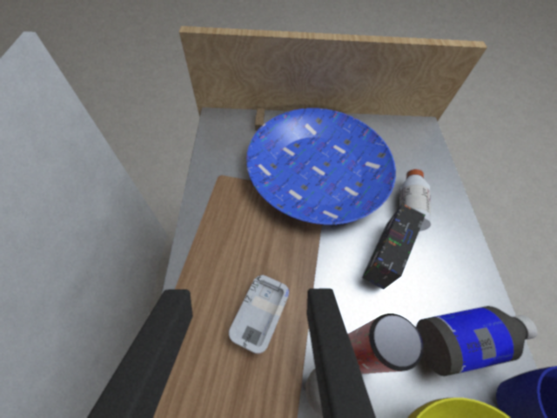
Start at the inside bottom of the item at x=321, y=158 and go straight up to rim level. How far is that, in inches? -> around 1.1 inches
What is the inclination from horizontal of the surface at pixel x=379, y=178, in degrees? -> around 28 degrees
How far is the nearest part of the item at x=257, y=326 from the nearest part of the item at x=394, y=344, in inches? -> around 3.6 inches
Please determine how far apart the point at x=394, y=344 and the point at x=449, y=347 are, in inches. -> around 4.5 inches
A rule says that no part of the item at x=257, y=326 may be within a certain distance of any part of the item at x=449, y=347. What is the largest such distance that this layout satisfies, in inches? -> around 7.1 inches
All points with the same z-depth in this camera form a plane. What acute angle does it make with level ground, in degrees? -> around 31 degrees
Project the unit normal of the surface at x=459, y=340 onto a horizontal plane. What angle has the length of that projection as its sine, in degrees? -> around 1 degree
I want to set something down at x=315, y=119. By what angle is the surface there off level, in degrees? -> around 30 degrees
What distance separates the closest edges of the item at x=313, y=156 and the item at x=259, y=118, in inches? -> around 0.8 inches
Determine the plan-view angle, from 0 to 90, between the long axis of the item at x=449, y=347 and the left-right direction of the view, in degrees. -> around 10 degrees
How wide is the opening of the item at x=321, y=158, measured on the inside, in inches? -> around 10.6 inches
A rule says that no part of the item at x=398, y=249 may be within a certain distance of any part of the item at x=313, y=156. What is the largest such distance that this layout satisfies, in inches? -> around 0.9 inches
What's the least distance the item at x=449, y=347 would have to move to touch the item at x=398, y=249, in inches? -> around 2.2 inches
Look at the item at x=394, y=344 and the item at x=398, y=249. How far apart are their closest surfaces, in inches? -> around 2.9 inches
